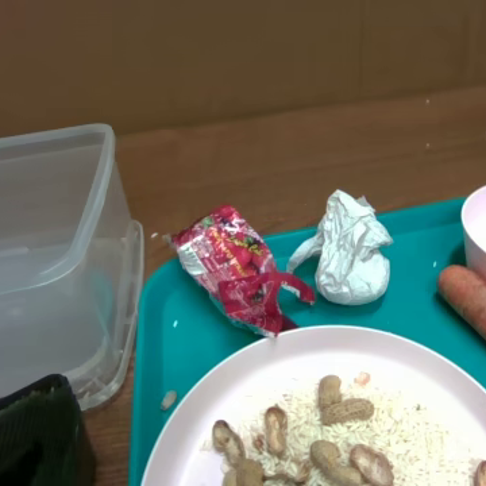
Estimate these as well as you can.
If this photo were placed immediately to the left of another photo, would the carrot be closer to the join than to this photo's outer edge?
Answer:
Yes
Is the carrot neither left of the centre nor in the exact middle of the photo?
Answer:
Yes
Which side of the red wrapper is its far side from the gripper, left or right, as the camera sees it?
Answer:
Left
